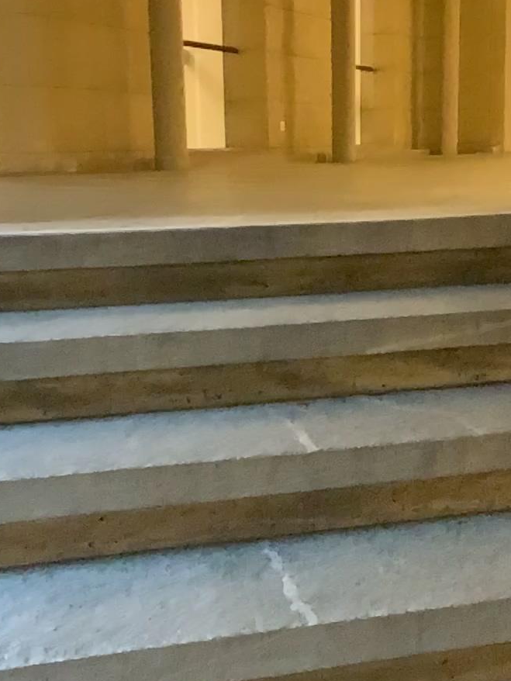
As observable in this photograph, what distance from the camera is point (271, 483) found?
1.95m

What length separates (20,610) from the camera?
66.7 inches

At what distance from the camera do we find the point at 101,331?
218 centimetres

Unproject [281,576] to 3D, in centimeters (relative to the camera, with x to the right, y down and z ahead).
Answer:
(4, 35, 180)

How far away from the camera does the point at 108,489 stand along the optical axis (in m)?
1.88

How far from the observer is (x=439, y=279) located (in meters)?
2.66

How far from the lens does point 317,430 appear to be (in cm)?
202

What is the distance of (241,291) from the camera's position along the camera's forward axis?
8.25 feet

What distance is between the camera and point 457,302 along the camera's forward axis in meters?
2.43

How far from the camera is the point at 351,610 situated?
5.49ft
